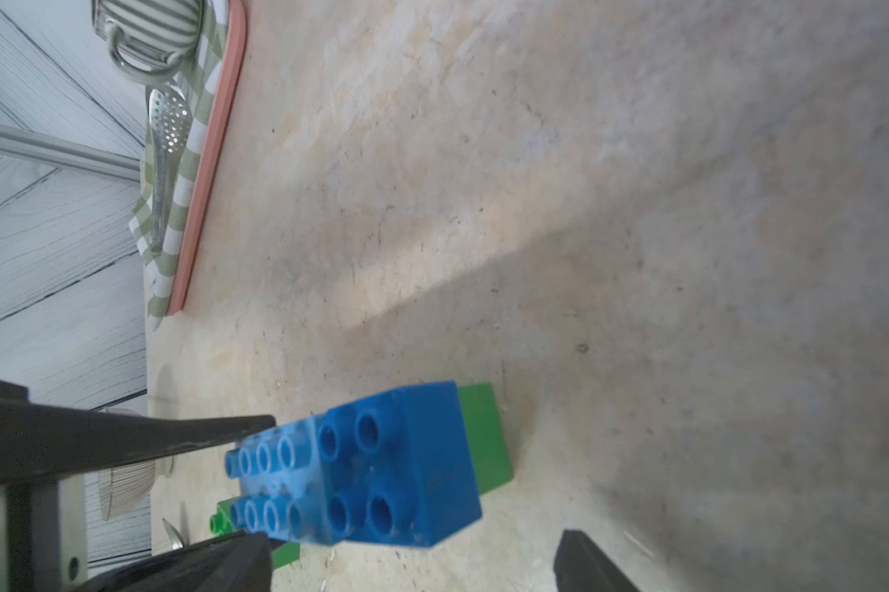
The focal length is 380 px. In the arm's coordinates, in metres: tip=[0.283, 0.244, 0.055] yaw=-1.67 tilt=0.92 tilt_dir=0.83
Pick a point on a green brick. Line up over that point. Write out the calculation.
Green brick: at (488, 448)
Where the gripper would land: (509, 494)
Error right in the image ≈ -0.004 m
Error up in the image ≈ 0.014 m
Image right, in the arm's axes = (cos(yaw), sin(yaw)) = (cos(-1.67), sin(-1.67)) = (-0.099, -0.995)
Image up, in the arm's axes = (-sin(yaw), cos(yaw)) = (0.995, -0.099)
Move = error right × image right + error up × image up = -0.004 × (-0.099, -0.995) + 0.014 × (0.995, -0.099) = (0.014, 0.003) m
Goal = tip + move = (0.283, 0.244) + (0.014, 0.003) = (0.297, 0.247) m
Distance to move = √(0.014² + 0.003²) = 0.014 m
Lined up before the move (within 0.02 m)? 0.014 < 0.02, so yes
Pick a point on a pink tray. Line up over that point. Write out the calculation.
Pink tray: at (235, 26)
Where the gripper would land: (509, 494)
Error right in the image ≈ -0.229 m
Error up in the image ≈ 0.260 m
Image right, in the arm's axes = (cos(yaw), sin(yaw)) = (cos(-1.67), sin(-1.67)) = (-0.099, -0.995)
Image up, in the arm's axes = (-sin(yaw), cos(yaw)) = (0.995, -0.099)
Move = error right × image right + error up × image up = -0.229 × (-0.099, -0.995) + 0.260 × (0.995, -0.099) = (0.281, 0.202) m
Goal = tip + move = (0.283, 0.244) + (0.281, 0.202) = (0.564, 0.446) m
Distance to move = √(0.281² + 0.202²) = 0.346 m
Lined up before the move (within 0.02 m)? 0.346 ≥ 0.02, so no
